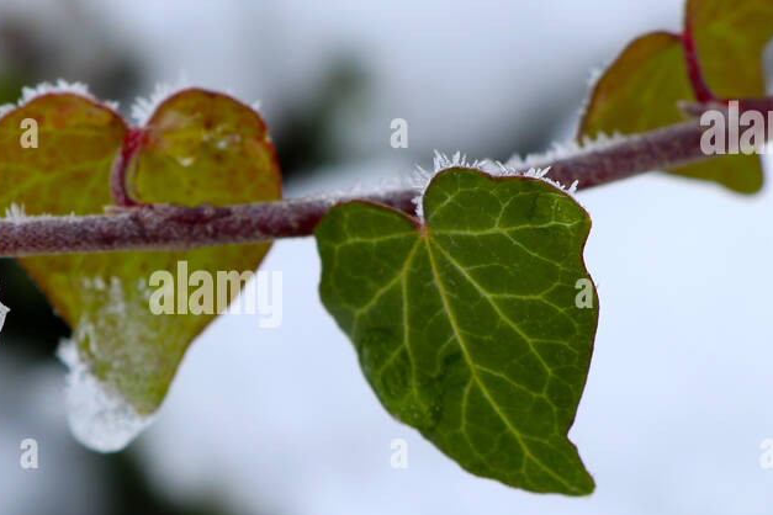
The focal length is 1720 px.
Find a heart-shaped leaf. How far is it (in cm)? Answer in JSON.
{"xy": [133, 280], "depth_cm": 23.5}
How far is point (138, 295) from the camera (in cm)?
23.5
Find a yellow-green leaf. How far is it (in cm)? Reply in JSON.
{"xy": [472, 319], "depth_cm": 20.2}
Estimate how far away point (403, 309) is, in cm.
20.3
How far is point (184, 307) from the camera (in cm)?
23.3
